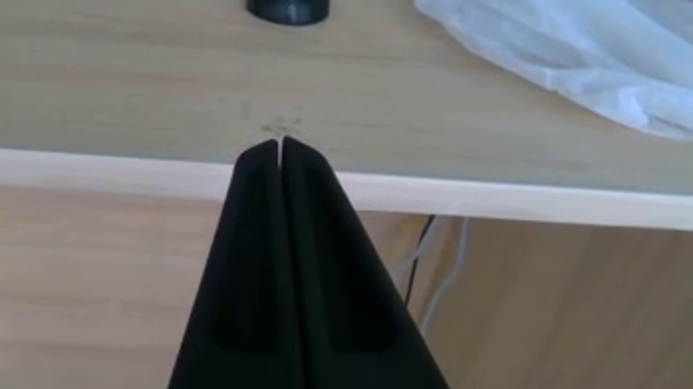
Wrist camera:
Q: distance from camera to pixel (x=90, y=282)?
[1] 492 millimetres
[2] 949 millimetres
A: [2] 949 millimetres
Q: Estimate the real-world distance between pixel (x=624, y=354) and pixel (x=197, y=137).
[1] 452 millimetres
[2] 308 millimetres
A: [1] 452 millimetres
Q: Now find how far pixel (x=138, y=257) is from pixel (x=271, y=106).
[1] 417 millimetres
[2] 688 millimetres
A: [2] 688 millimetres
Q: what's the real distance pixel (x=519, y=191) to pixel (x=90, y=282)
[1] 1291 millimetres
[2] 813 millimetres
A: [2] 813 millimetres
